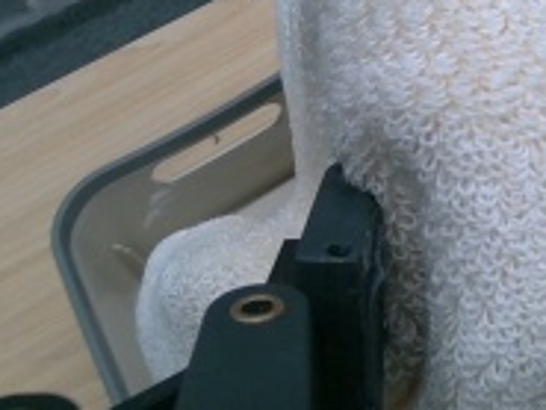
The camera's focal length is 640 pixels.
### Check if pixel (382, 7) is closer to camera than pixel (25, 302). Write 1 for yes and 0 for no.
1

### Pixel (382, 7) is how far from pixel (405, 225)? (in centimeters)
3.2 centimetres.

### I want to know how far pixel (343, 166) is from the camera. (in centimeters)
9.5 centimetres.

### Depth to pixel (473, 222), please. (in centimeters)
8.0 centimetres.

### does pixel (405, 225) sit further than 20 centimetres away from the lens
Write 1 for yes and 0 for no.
0

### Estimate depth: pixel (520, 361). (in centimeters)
7.6 centimetres.

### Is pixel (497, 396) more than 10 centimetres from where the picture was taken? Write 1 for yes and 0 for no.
0

